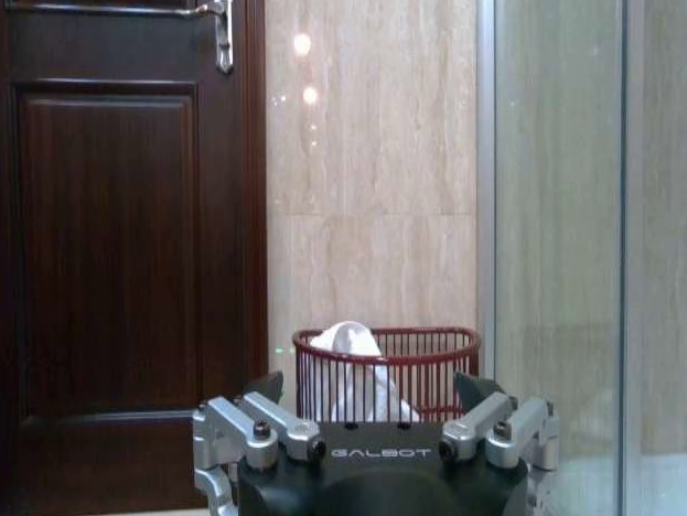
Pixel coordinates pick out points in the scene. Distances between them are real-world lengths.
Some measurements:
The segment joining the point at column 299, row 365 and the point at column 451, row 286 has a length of 387 millimeters.
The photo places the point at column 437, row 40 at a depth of 849 millimeters.
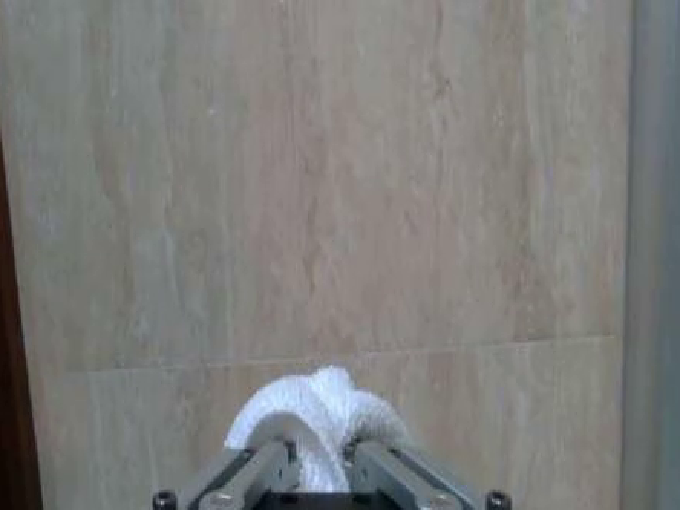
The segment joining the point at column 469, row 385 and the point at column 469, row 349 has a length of 22 millimeters.
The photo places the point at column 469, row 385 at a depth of 415 millimeters.
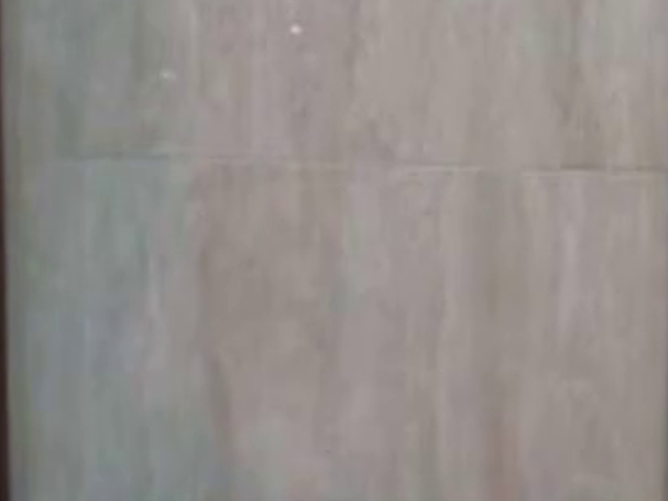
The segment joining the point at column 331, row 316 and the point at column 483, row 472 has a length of 146 millimeters.
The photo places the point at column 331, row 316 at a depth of 591 millimeters.
